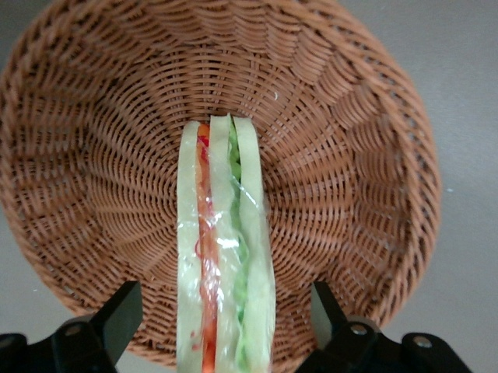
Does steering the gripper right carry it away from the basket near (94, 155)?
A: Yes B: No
A
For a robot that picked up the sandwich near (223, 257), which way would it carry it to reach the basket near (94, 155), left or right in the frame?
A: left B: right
A
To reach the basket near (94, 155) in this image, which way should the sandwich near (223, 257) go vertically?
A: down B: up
B
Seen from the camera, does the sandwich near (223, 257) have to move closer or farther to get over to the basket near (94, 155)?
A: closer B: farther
B
